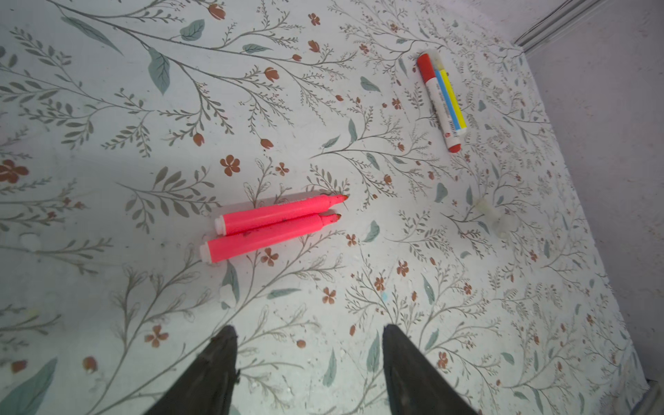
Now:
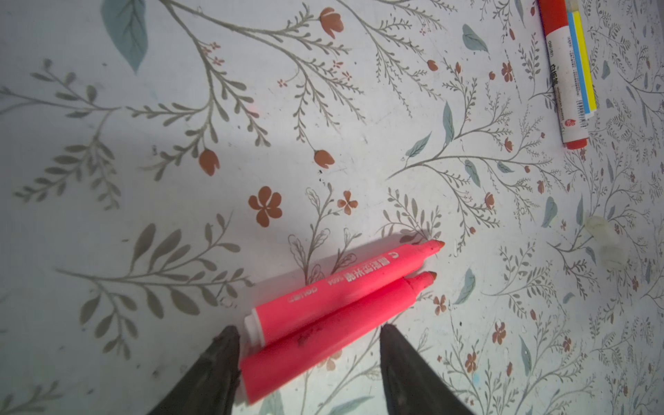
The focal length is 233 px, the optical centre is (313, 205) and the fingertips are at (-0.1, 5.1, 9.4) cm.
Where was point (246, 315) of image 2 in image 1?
[216, 218]
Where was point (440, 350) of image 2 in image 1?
[353, 270]
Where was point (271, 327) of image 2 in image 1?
[229, 221]
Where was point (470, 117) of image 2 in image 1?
[369, 128]
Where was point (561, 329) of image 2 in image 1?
[461, 277]
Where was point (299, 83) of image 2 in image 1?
[252, 104]
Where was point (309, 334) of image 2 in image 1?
[251, 232]
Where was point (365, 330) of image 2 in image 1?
[288, 237]
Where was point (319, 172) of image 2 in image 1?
[263, 150]
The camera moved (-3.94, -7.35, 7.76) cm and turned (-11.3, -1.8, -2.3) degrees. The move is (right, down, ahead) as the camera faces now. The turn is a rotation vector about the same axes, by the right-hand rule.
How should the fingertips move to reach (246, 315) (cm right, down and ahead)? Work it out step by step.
Same point in image 1: (216, 218)
Lens distortion: small
Corrected for the turn = (216, 218) rotated by (11.3, 1.8, 2.3) degrees = (224, 168)
Parallax in y = 168 − 315 = -147 px
Pixels from centre = 168 − 205 = -37 px
Depth = (focal length × move down − pixels from centre × move ahead) ÷ parallax = (233 × (-7.35) − (-37) × 7.76) ÷ (-147) = (-1712.55 − (-287.12)) ÷ (-147) = -1425.43 ÷ (-147) = 9.7 cm
Right of the camera ≈ -2.7 cm
Down from the camera ≈ 4.3 cm
From the fingertips = (right, down, depth) − fingertips = (-2.7, 4.3, 9.7) − (-0.1, 5.1, 9.4) = (-2.6, -0.8, 0.3) cm
Between the fingers? maybe
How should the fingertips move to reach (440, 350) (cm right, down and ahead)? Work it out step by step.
Same point in image 1: (353, 270)
Lens distortion: small
Corrected for the turn = (353, 270) rotated by (11.3, 1.8, 2.3) degrees = (357, 224)
Parallax in y = 224 − 350 = -126 px
Pixels from centre = 224 − 205 = 19 px
Depth = (focal length × move down − pixels from centre × move ahead) ÷ parallax = (233 × (-7.35) − 19 × 7.76) ÷ (-126) = (-1712.55 − 147.44) ÷ (-126) = -1859.99 ÷ (-126) = 14.8 cm
Right of the camera ≈ 8.2 cm
Down from the camera ≈ 8.7 cm
From the fingertips = (right, down, depth) − fingertips = (8.2, 8.7, 14.8) − (-0.1, 5.1, 9.4) = (8.3, 3.6, 5.4) cm
Between the fingers? no
